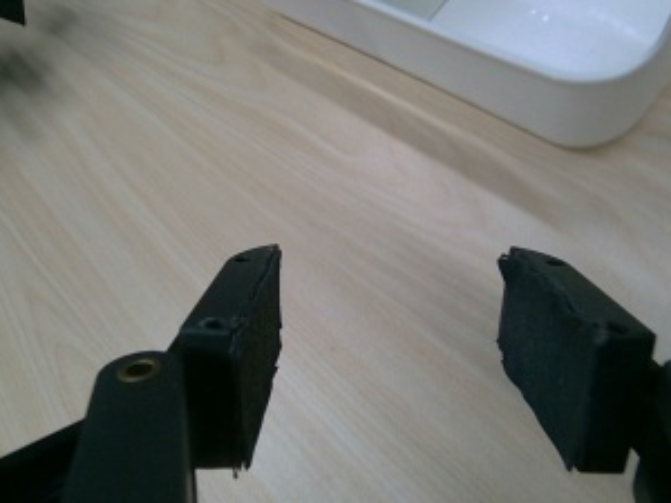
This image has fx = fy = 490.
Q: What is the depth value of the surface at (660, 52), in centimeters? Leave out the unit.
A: 14.6
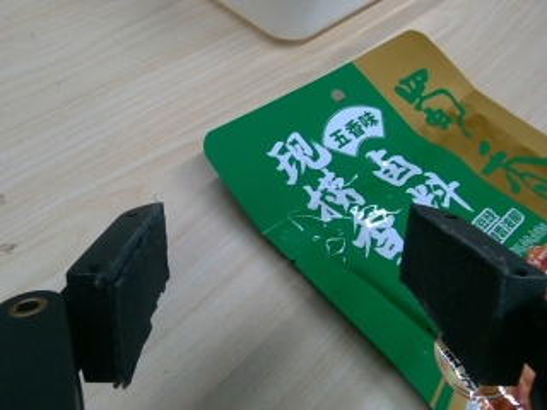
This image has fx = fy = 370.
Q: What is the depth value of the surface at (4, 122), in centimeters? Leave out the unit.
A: 18.7
